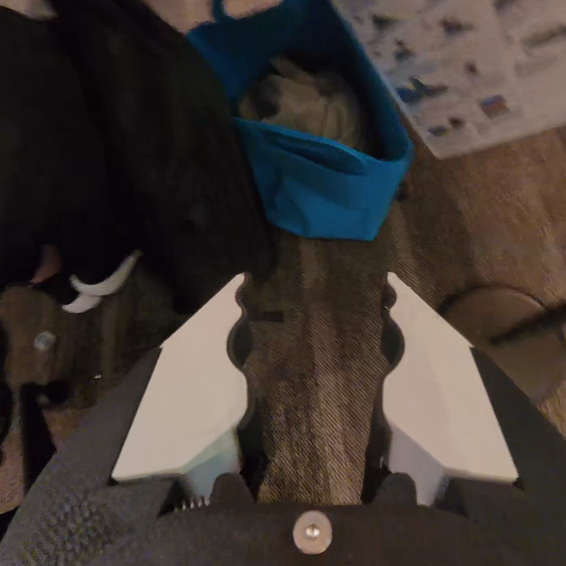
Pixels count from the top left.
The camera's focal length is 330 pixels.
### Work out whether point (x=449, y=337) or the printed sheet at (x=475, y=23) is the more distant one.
the printed sheet at (x=475, y=23)

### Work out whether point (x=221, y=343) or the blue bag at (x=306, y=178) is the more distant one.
the blue bag at (x=306, y=178)

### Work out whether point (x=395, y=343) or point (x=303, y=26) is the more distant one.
point (x=303, y=26)

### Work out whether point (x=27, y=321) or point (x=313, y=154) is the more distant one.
point (x=27, y=321)

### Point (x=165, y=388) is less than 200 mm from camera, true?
yep

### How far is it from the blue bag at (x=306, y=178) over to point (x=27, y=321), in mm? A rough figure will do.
about 884 mm

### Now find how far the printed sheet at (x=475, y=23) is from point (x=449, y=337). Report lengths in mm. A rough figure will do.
about 530 mm

